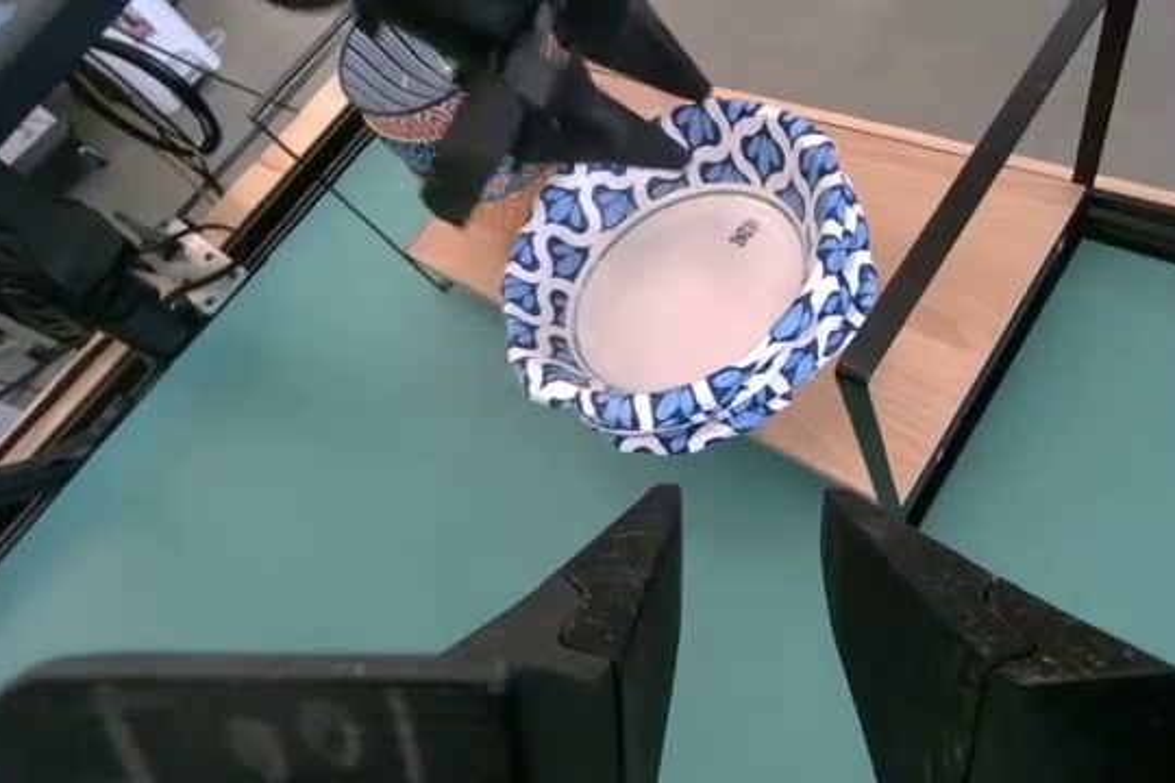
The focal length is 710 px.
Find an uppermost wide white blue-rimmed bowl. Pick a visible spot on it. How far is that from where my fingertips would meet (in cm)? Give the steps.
Where the fingertips would meet: pixel (757, 517), depth ≈ 10.9 cm
Uppermost wide white blue-rimmed bowl: pixel (762, 153), depth ≈ 34.3 cm
Ahead = object depth − fingertip depth = 34.3 − 10.9 = 23.4 cm
Right of the fingertips ≈ 2.5 cm
Down from the fingertips ≈ -13.7 cm
Distance = √(ahead² + right² + down²) = √(23.4² + 2.5² + (-13.7)²) = 27.2 cm
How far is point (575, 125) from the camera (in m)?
0.290
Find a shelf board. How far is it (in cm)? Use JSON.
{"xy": [899, 162], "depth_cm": 41.1}
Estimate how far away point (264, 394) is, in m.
0.596
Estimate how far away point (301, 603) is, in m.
0.479
